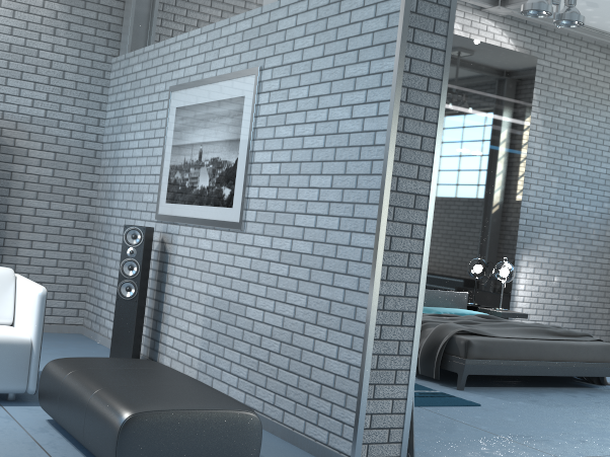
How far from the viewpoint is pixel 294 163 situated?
5073 mm

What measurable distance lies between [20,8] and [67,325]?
2.78m

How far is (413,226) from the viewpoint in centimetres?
438

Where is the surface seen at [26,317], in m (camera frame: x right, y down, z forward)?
(-1.61, 0.52, 5.26)

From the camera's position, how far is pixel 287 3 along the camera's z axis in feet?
17.5

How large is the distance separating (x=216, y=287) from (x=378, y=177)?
6.06ft

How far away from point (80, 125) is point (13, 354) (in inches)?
137

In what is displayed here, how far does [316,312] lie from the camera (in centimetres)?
471

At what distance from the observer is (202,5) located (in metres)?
8.59

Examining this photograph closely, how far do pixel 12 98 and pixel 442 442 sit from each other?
4793 mm

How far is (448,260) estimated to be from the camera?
10.0 meters

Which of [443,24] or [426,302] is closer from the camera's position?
[443,24]

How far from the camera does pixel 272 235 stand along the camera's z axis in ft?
17.1

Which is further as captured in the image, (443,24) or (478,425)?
(478,425)

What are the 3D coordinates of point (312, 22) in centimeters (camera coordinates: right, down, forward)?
(4, -115, 505)

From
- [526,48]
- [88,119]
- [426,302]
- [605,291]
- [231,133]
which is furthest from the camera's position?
[605,291]

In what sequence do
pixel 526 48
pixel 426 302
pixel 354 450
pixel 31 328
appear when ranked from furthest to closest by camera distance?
pixel 526 48
pixel 426 302
pixel 31 328
pixel 354 450

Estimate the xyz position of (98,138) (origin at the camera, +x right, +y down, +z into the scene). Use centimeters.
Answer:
(-185, -81, 816)

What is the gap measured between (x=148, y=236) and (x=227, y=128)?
1.14m

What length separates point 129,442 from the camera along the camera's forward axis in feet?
12.0

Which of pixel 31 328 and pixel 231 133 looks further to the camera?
pixel 231 133

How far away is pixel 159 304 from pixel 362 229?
2643 mm

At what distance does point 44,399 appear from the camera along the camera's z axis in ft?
15.1
